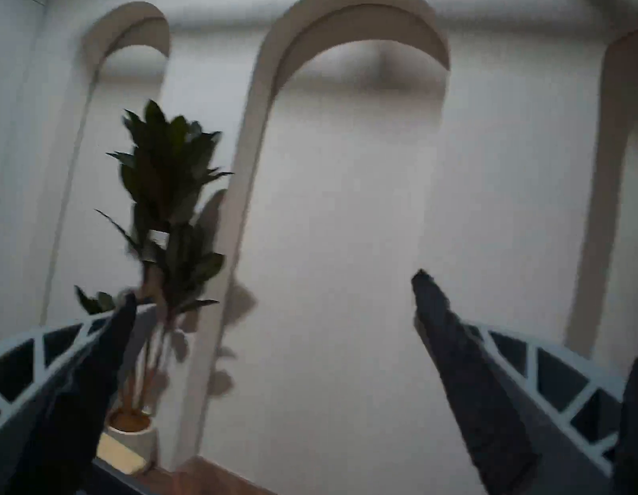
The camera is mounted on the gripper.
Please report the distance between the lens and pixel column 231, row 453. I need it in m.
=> 1.76 m.
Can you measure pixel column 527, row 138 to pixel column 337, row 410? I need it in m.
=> 1.23 m.
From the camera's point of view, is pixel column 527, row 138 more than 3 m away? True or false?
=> False.
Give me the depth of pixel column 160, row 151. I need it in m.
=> 1.36 m.
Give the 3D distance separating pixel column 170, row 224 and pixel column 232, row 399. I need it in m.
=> 0.84 m.
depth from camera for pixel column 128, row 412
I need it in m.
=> 1.59 m.
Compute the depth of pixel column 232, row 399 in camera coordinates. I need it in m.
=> 1.77 m.
